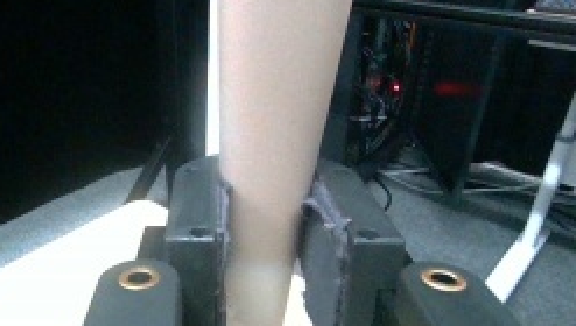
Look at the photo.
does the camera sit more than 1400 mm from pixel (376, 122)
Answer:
yep
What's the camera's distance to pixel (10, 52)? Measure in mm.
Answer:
approx. 1162 mm
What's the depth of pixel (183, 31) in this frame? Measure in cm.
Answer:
approx. 129.4 cm
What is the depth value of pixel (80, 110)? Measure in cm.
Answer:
approx. 137.1 cm
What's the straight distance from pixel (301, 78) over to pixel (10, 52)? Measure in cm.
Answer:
approx. 131.0 cm
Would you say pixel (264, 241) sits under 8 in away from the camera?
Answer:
yep
